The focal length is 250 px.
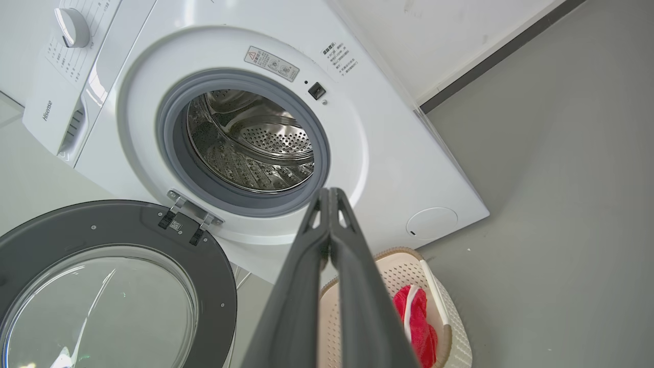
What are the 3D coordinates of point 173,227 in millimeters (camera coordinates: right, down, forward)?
(-333, 99, 553)

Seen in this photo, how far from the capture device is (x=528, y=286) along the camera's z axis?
1.490 ft

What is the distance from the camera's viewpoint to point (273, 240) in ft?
2.15

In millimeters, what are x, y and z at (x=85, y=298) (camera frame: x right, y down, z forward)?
(-429, 209, 433)

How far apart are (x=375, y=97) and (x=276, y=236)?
0.43 meters

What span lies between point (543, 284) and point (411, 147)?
1.130ft

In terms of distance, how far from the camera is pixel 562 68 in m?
0.68

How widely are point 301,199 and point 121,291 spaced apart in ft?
1.27

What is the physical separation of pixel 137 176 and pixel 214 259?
0.25 meters

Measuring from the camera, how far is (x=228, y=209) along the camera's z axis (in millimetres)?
612

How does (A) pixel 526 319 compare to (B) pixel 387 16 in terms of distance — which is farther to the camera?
(B) pixel 387 16

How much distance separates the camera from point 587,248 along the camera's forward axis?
0.42 m

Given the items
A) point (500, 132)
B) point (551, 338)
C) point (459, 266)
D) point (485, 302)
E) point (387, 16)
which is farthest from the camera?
point (387, 16)

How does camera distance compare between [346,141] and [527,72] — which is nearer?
[346,141]

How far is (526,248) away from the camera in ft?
1.62

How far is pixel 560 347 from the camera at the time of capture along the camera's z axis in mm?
374

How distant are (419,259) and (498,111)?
22.69 inches

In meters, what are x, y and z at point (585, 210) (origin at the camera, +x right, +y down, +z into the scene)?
(0.495, 0.053, 0.457)

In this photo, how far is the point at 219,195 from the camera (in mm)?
601

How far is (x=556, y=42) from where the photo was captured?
0.75 meters

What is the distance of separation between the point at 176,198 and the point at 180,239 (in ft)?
0.33

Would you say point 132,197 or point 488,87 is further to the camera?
point 488,87

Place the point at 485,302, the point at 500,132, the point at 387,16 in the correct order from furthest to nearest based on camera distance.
1. the point at 387,16
2. the point at 500,132
3. the point at 485,302
